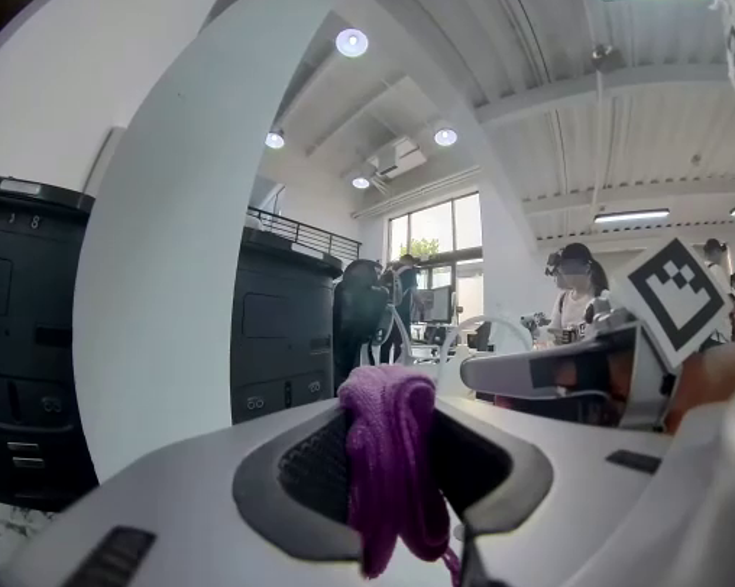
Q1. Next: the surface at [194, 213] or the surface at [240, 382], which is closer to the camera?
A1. surface at [194, 213]

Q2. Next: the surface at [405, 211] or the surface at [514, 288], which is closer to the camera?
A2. surface at [514, 288]

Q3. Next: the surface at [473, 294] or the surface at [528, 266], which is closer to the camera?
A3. surface at [528, 266]

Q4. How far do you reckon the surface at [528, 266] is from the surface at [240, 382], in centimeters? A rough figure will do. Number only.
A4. 511

